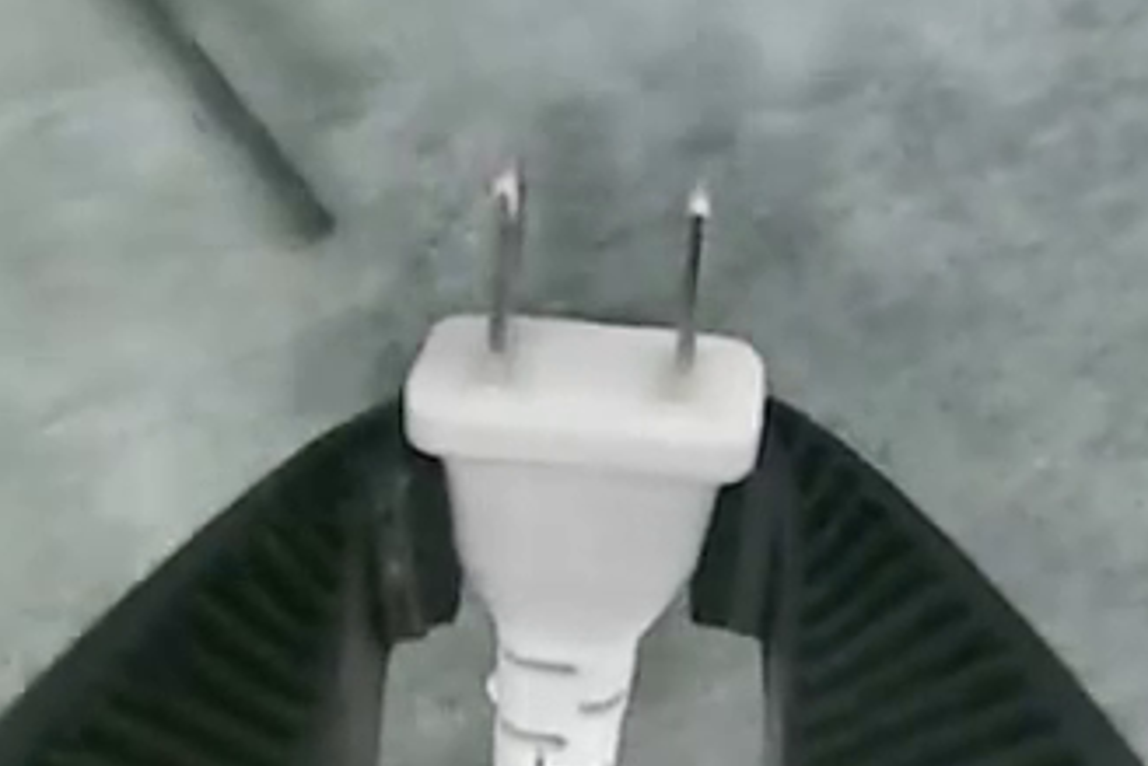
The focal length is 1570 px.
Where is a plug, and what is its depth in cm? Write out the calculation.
Location: (589, 442)
Edges: (407, 406), (701, 537)
Span in pixels = sqrt((701 - 407)^2 + (537 - 406)^2) = 322 px
Actual span ≈ 2.3 cm
Depth = focal length * actual span / span in pixels = 1570 * 2.3 / 322 = 11.2 cm
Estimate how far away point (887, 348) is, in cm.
12.5
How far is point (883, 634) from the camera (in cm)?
9.9
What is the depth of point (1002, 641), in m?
0.097
